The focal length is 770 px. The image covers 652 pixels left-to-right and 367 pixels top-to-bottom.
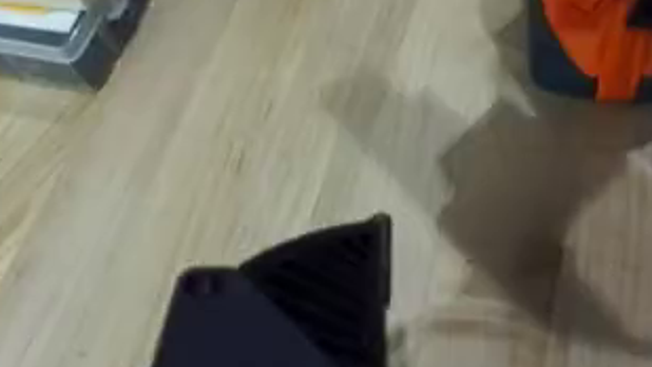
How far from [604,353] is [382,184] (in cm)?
11.3

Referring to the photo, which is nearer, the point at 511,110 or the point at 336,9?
the point at 511,110

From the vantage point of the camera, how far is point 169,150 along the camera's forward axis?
1.176 feet

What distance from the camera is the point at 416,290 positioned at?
0.30m

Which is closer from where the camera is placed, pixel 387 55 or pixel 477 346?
pixel 477 346

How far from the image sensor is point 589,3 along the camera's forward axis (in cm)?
27.4

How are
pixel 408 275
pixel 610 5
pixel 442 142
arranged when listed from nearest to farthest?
1. pixel 610 5
2. pixel 408 275
3. pixel 442 142

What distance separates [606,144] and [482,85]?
0.06 metres

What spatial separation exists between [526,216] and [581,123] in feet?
0.17

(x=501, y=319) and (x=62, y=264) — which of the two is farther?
(x=62, y=264)

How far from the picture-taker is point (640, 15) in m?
0.25

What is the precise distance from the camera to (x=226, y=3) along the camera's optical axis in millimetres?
396

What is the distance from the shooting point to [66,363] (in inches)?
12.56

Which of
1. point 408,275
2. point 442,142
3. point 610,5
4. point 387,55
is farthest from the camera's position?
point 387,55

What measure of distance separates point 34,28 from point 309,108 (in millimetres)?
129

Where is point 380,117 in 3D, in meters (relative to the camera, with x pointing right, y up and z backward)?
(0.025, 0.030, -0.345)

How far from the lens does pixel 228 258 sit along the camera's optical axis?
0.33 m

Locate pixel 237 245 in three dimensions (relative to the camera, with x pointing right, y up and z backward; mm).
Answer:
(-37, -26, -328)

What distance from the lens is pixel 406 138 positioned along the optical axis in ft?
1.11

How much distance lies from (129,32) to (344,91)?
0.388ft

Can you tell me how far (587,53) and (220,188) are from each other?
166 mm

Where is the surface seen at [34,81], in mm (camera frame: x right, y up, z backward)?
(-142, 50, -393)

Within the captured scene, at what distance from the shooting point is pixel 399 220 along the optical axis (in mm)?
319
